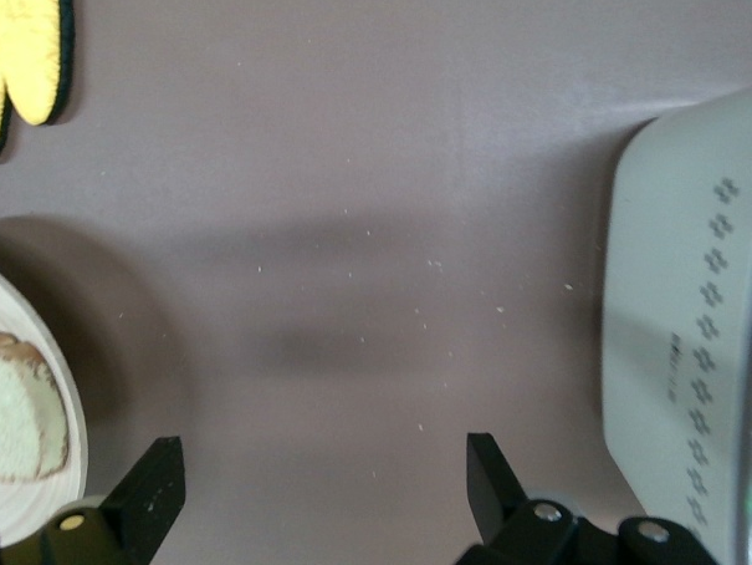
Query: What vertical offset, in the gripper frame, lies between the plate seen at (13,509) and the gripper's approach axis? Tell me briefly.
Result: Just 17.9 cm down.
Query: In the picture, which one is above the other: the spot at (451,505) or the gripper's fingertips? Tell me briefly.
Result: In the picture, the gripper's fingertips are above the spot at (451,505).
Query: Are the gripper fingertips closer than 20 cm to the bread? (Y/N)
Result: N
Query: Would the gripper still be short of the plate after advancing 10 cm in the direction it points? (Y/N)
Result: Y
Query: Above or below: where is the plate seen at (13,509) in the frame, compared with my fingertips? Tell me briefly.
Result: In the frame, the plate seen at (13,509) is below the fingertips.
